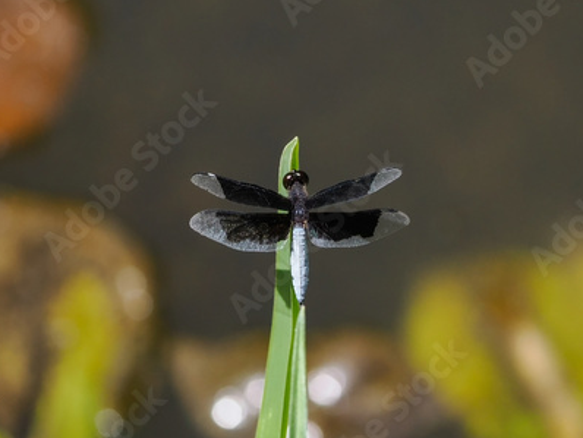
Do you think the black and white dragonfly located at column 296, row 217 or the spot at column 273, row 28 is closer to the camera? black and white dragonfly located at column 296, row 217
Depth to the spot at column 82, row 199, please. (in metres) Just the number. 0.443
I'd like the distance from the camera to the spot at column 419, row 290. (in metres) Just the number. 0.450
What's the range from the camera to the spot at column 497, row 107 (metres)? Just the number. 0.474
